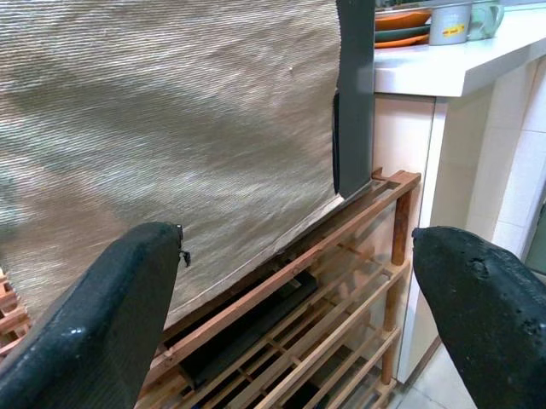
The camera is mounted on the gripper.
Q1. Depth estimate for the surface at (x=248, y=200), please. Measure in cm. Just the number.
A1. 32.6

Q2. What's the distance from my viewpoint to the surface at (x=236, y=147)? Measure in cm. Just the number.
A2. 29.7

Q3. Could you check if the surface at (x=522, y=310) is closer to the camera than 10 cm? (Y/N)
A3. Y

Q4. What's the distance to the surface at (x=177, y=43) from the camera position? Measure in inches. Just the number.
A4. 9.3

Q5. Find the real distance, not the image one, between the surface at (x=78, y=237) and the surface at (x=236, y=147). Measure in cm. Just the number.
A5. 13.9

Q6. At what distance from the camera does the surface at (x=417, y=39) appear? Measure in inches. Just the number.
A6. 33.2

